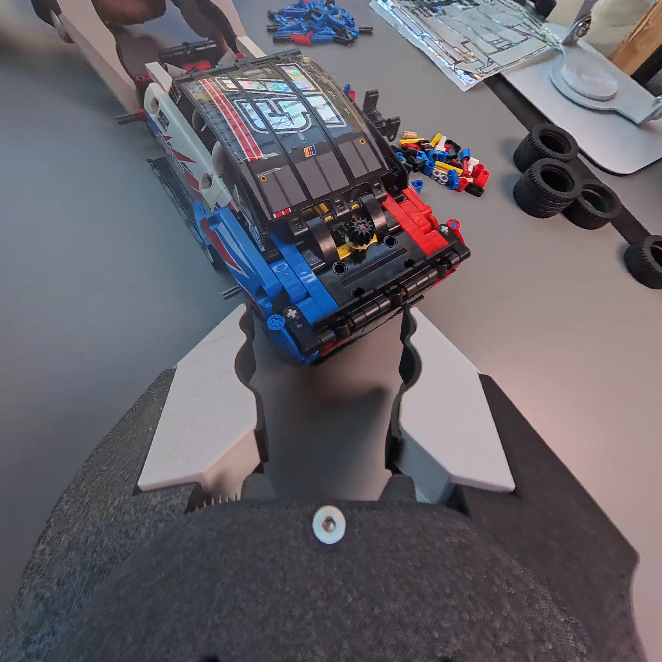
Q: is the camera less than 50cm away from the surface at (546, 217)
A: yes
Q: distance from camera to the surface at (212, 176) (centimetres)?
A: roughly 13.8cm
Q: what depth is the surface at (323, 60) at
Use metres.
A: roughly 0.269m
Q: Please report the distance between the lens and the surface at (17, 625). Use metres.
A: roughly 0.099m
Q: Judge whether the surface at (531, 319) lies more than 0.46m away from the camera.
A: no
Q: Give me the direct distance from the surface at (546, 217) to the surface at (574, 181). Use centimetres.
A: roughly 3.0cm
